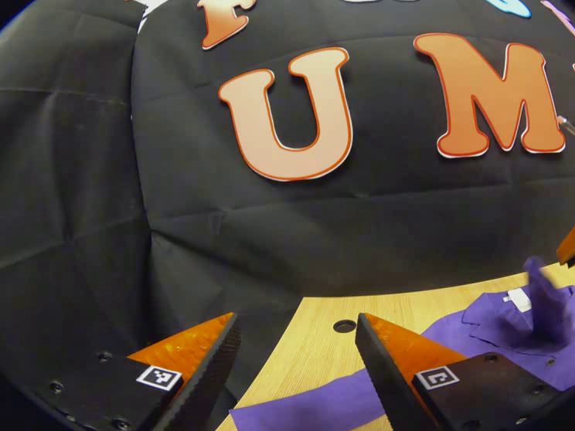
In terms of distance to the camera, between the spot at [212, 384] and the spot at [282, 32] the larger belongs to the spot at [282, 32].
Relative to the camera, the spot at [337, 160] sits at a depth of 53 centimeters.
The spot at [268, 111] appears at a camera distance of 55 centimeters.
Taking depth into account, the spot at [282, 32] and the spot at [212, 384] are 73 centimeters apart.
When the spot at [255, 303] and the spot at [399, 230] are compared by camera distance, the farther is the spot at [255, 303].
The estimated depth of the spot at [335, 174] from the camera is 55 centimeters.
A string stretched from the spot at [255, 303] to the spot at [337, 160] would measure 55 centimeters.
